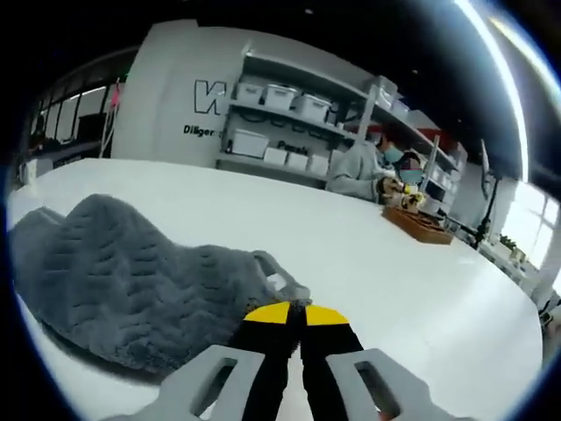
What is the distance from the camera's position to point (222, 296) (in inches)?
5.40

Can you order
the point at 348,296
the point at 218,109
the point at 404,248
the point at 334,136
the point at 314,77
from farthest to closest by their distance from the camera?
the point at 334,136 → the point at 218,109 → the point at 314,77 → the point at 404,248 → the point at 348,296

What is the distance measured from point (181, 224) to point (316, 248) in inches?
9.65

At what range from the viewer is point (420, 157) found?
7.595 ft

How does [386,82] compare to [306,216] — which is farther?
[386,82]

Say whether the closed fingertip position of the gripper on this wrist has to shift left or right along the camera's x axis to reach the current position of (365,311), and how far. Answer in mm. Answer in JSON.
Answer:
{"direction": "right", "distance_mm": 87}

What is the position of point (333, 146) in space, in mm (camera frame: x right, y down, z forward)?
(634, -1038, 2491)

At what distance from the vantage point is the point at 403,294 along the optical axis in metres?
0.252

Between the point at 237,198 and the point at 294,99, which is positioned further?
the point at 294,99

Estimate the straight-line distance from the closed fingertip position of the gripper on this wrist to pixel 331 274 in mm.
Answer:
155

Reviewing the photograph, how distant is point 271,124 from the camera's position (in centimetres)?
219.4

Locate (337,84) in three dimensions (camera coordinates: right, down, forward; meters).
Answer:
(0.527, -1.481, 1.627)

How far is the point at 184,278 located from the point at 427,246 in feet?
2.334

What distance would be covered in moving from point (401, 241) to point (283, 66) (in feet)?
6.375

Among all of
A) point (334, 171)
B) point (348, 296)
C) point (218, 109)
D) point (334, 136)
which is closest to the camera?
point (348, 296)

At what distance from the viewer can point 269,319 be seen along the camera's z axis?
0.292ft

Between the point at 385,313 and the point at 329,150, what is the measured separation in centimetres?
259.9

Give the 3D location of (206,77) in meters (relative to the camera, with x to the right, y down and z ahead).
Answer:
(-1.068, -1.807, 1.703)

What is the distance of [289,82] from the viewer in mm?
1936

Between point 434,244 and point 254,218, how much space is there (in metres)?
0.702

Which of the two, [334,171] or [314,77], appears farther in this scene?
[314,77]

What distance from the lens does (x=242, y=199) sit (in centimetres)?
47.9

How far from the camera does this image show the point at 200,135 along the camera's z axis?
2.022m

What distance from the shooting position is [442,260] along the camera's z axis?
43.6cm

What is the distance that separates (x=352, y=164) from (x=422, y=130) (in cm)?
329.3

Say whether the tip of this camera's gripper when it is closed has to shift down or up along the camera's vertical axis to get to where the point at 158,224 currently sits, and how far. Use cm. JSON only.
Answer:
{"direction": "up", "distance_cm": 4.5}

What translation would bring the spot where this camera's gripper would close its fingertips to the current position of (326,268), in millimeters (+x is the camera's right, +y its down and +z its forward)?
(47, 24, 153)
